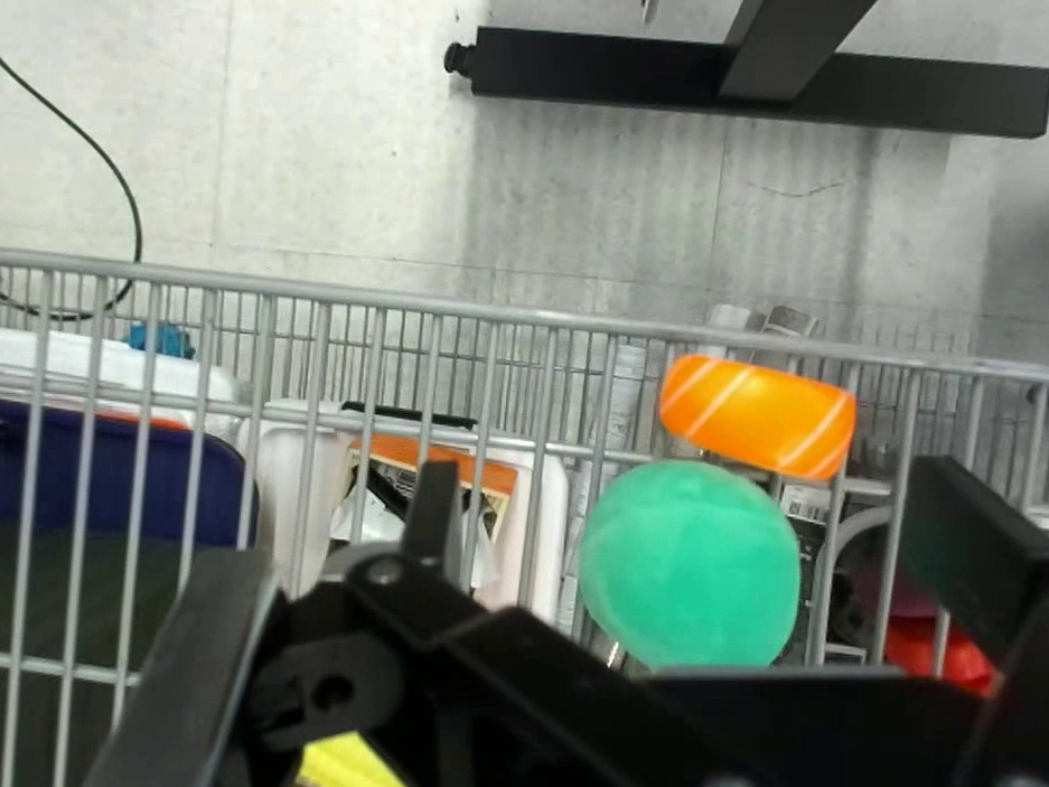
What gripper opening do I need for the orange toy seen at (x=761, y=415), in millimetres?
About 28 millimetres
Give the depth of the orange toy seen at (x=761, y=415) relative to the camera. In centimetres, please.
About 23.9 centimetres
